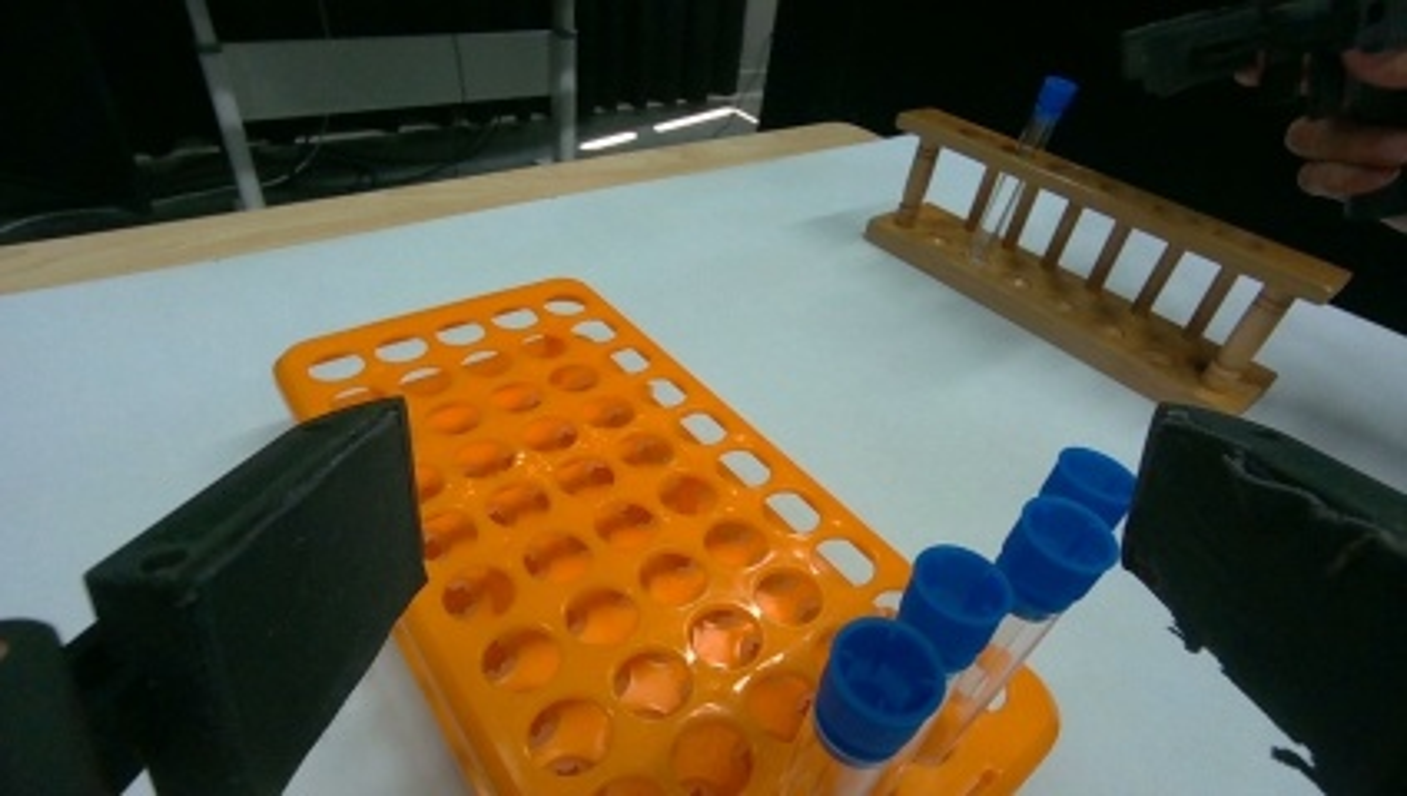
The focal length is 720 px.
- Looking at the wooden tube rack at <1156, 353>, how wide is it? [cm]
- 8.9 centimetres
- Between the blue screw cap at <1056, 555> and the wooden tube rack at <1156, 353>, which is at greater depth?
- The wooden tube rack
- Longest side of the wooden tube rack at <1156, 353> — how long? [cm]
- 21.7 centimetres
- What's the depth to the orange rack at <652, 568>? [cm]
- 19.9 centimetres
